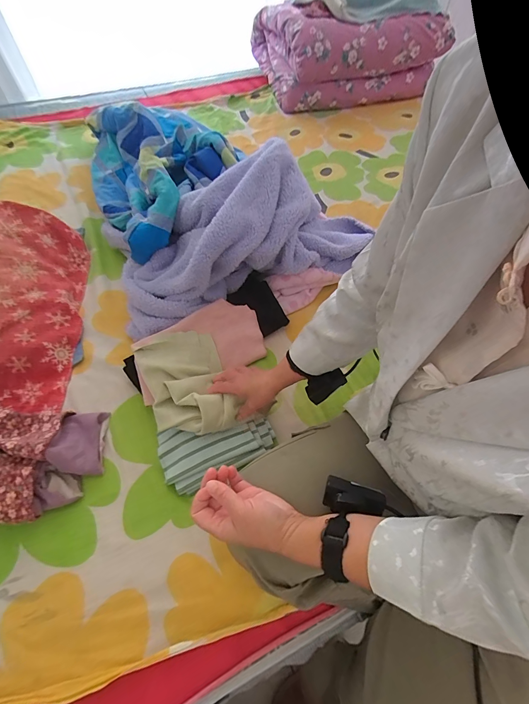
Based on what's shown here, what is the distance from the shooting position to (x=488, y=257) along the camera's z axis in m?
0.209

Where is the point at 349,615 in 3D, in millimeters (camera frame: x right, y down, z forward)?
(129, 399, 492)

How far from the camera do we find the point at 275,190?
67.7 centimetres

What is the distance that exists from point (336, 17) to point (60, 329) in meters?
1.391

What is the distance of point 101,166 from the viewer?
0.973m

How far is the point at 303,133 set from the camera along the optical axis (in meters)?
1.214

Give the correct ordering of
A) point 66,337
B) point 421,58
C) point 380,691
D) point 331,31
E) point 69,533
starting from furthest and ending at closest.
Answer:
point 421,58 > point 331,31 > point 66,337 > point 69,533 > point 380,691

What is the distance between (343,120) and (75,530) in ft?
5.086

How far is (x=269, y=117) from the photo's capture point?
1286 millimetres

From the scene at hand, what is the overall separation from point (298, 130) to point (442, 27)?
66.6cm

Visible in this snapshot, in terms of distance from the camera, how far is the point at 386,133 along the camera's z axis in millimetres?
1224

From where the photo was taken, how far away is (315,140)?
3.880 ft

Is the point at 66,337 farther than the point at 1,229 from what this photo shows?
No

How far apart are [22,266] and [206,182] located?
1.532 feet

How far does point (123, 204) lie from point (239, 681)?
103.9cm

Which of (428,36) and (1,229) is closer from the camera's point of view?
(1,229)

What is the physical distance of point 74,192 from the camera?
101.6 centimetres

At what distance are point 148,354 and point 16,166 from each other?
3.273 feet

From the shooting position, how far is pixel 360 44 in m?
1.159

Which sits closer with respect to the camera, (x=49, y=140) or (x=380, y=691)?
(x=380, y=691)

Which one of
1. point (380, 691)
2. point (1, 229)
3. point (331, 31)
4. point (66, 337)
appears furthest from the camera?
point (331, 31)

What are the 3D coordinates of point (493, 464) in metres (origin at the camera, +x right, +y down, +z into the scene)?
(0.162, 0.080, 0.228)

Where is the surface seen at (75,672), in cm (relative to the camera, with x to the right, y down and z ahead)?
(-25.4, 43.2, 44.4)
